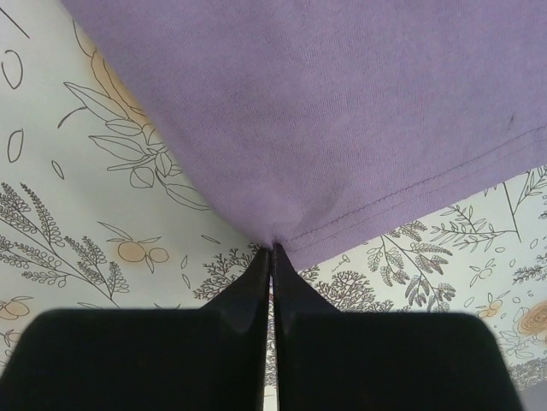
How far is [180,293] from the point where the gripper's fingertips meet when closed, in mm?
48

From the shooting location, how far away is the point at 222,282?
0.521 feet

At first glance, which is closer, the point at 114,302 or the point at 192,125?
the point at 192,125

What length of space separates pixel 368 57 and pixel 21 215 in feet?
0.44

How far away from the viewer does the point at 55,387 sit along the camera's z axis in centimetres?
3.0

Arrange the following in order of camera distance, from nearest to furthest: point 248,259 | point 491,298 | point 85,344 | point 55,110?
point 85,344 < point 55,110 < point 248,259 < point 491,298

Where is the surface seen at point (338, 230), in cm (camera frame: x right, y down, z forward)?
(2.9, 1.0, 14.9)

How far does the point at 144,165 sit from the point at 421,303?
0.553 ft

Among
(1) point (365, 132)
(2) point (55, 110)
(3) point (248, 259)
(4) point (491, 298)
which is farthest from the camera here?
(4) point (491, 298)

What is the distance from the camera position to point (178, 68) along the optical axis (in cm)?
10.1

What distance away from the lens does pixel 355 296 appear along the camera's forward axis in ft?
0.59

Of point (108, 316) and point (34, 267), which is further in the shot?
point (34, 267)

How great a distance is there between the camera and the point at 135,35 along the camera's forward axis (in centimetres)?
9.4

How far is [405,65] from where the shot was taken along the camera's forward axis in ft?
0.38

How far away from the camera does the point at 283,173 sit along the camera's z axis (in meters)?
0.13

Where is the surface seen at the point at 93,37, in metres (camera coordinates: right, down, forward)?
(-0.051, -0.048, 0.094)

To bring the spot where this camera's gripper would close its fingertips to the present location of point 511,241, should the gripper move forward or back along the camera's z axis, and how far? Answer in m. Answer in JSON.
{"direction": "forward", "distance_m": 0.029}

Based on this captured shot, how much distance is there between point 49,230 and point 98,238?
0.057 ft

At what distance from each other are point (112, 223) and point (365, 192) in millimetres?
103

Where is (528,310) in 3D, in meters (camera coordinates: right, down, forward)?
(0.170, 0.067, 0.221)

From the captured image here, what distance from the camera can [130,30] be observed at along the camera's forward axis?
9.4cm

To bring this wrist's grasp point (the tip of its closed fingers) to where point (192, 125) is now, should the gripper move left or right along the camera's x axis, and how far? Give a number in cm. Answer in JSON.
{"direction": "left", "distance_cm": 2.6}

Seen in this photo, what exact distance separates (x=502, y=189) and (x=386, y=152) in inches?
2.68

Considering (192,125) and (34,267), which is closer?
(192,125)

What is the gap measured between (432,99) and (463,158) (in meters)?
0.03

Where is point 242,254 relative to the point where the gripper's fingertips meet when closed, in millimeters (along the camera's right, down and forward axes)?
(-13, 1, 2)

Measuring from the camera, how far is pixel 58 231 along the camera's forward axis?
5.05 inches
